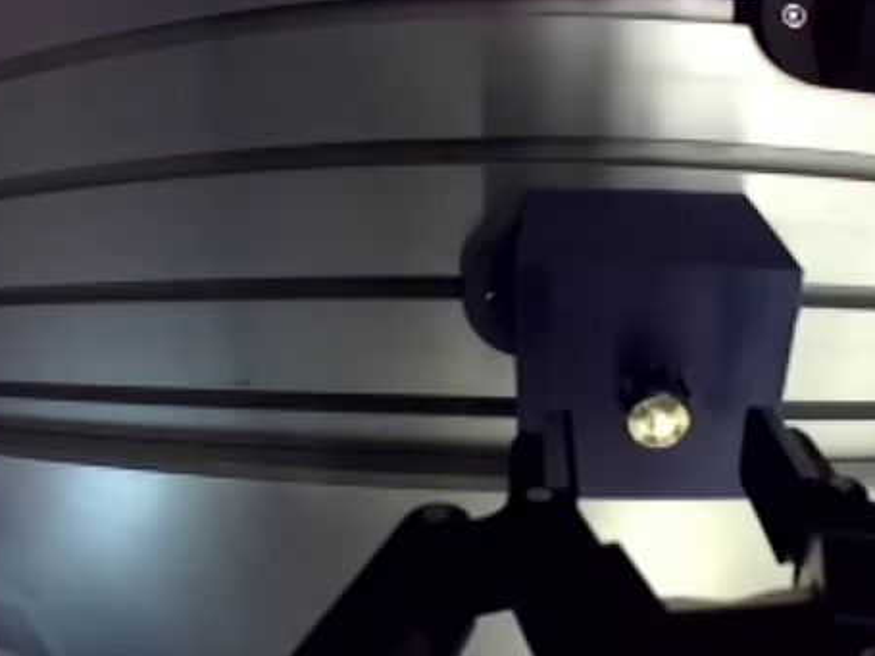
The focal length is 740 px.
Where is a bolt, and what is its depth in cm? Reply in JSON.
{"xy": [658, 418], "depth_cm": 18.8}
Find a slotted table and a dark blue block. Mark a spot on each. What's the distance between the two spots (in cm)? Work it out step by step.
Slotted table: at (200, 226), depth ≈ 25.4 cm
Dark blue block: at (652, 322), depth ≈ 18.8 cm
Difference in the image plane ≈ 16.0 cm
Depth difference = 25.4 − 18.8 = 6.6 cm
Straight-line distance = √(difference in the image plane² + depth difference²) = √(16.0² + 6.6²) = 17.3 cm
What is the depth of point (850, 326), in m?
0.261
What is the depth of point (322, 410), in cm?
29.4
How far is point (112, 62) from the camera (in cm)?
22.3
